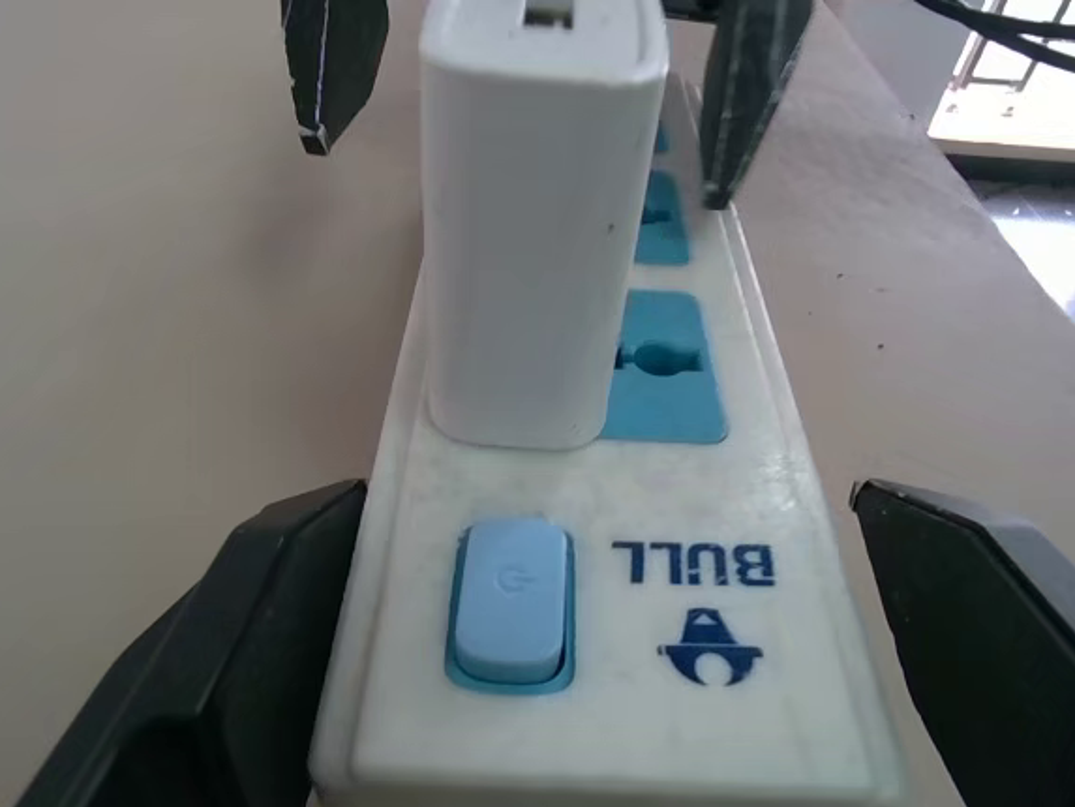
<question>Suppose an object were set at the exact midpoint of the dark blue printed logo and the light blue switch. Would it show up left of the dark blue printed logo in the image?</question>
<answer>yes</answer>
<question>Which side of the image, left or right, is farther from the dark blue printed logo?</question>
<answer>left</answer>
